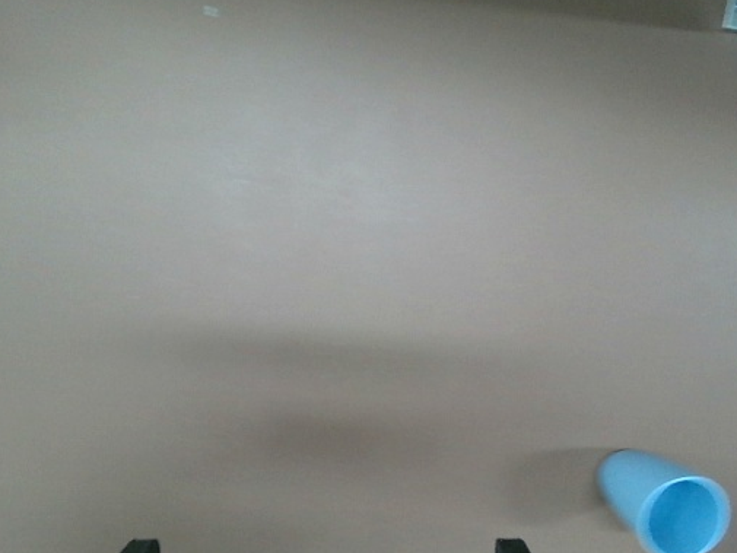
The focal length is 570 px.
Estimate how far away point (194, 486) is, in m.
0.562
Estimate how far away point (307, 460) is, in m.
0.566
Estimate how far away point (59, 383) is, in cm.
53.5
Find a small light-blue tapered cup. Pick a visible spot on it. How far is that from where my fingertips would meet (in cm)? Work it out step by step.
Where the fingertips would meet: at (329, 551), depth ≈ 16.4 cm
Small light-blue tapered cup: at (676, 509), depth ≈ 54.9 cm
Ahead = object depth - fingertip depth = 54.9 - 16.4 = 38.5 cm
Right of the fingertips ≈ 31.5 cm
Down from the fingertips ≈ 10.6 cm
Total distance = sqrt(ahead^2 + right^2 + down^2) = sqrt(38.5^2 + 31.5^2 + 10.6^2) = 50.9 cm
